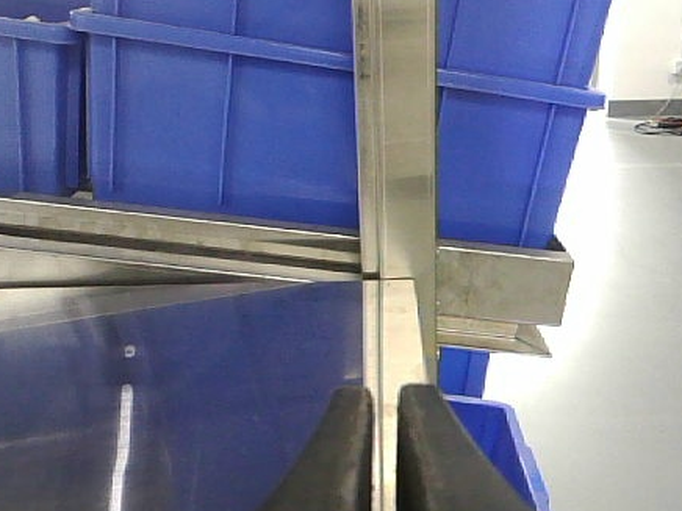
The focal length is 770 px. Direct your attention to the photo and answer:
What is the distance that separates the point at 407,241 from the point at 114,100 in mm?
295

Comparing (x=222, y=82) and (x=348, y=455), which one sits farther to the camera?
(x=222, y=82)

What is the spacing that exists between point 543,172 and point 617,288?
6.313ft

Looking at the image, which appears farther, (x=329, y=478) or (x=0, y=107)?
(x=0, y=107)

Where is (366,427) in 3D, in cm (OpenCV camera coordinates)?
(0.3, 2.3, 10.2)

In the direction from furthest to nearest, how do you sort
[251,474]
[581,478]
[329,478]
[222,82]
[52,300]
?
[581,478] → [222,82] → [52,300] → [251,474] → [329,478]

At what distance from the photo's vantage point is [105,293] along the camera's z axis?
646mm

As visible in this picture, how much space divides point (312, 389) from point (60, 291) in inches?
10.95

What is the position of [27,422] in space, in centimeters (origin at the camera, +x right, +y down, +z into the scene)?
(-18.1, 9.7, 46.2)

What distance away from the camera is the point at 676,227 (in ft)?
9.869

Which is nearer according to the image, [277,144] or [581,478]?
[277,144]

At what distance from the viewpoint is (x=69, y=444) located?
438 millimetres

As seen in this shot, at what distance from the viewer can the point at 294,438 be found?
17.02 inches

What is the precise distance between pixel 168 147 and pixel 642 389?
1542mm

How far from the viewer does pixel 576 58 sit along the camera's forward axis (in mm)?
672

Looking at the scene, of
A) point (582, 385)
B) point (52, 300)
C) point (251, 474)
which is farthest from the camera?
point (582, 385)

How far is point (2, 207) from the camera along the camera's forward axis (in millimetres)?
694

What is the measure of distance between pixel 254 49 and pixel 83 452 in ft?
1.228

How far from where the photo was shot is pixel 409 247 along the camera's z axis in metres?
0.635

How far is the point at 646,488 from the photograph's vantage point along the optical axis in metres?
1.539

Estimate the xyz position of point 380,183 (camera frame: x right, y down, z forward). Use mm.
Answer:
(33, -58, 620)

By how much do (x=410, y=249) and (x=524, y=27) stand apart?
0.221 meters

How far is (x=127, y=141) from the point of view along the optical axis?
28.30 inches
